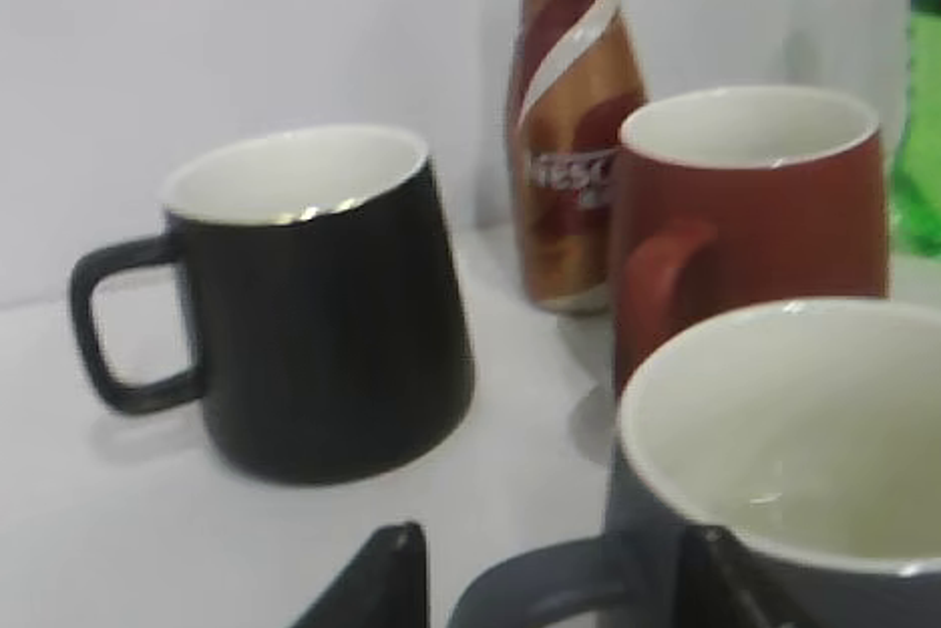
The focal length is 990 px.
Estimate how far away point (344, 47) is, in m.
0.425
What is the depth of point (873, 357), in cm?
19.6
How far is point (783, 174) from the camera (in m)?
0.270
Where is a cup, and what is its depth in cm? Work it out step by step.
Position in the image: (304, 238)
Edges: (82, 357), (456, 276)
Apparent span = sqrt((456 - 82)**2 + (357 - 276)**2) = 383 px
Actual span ~ 11.2 cm
Distance = focal length * actual span / apparent span = 990 * 11.2 / 383 = 29.0 cm
